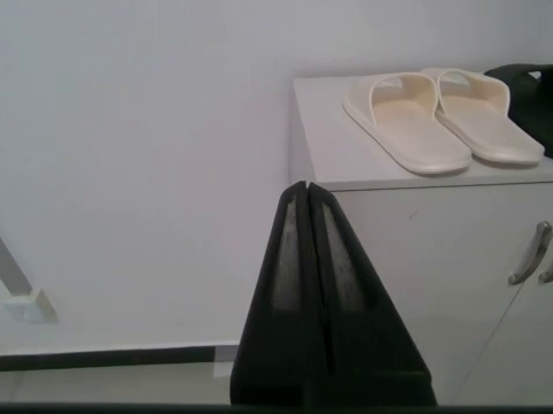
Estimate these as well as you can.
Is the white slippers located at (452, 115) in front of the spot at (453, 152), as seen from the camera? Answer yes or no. No.
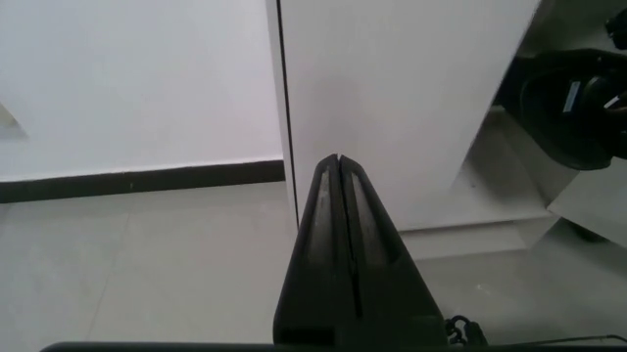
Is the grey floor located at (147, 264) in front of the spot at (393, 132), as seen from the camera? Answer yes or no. No.
